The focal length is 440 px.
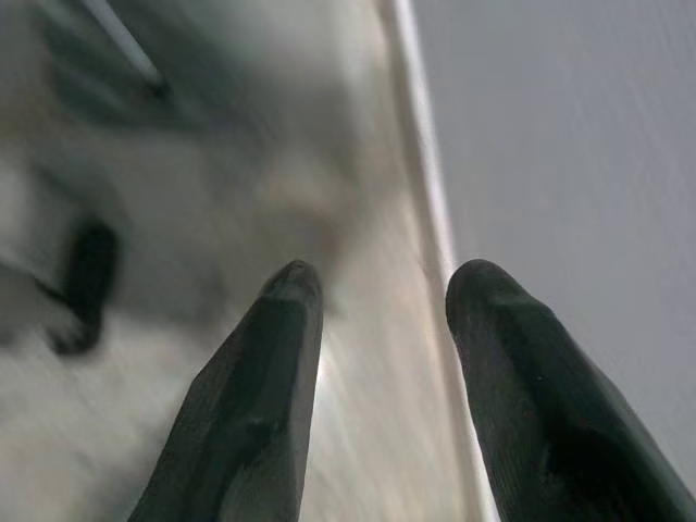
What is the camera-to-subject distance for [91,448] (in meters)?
0.608

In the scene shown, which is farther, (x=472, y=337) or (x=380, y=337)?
(x=380, y=337)

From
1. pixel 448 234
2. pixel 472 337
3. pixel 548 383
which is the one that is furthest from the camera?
pixel 448 234

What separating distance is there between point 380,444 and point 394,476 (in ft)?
0.176

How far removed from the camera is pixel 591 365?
2.52 inches

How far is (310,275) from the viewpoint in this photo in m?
0.092

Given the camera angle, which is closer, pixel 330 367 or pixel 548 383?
pixel 548 383

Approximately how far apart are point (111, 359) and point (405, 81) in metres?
0.553

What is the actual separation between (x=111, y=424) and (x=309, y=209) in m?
0.408

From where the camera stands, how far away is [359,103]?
656mm

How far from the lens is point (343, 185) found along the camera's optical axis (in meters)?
0.649

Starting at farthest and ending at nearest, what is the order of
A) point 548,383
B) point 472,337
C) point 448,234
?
point 448,234
point 472,337
point 548,383

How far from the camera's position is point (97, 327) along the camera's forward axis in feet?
2.002

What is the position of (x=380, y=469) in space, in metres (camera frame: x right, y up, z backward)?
(0.050, -0.316, -0.644)

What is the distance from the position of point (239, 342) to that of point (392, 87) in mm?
598

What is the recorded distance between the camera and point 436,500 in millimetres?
651

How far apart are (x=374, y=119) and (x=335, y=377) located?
15.06 inches

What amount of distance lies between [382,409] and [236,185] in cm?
38.8

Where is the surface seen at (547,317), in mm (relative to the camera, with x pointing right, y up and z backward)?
(33, -10, -72)

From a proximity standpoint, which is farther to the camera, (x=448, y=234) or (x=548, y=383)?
(x=448, y=234)

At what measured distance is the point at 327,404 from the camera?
0.638 m

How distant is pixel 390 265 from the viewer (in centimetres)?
65.0

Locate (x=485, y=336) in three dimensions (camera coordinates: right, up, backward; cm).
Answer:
(2.4, -1.4, -7.6)
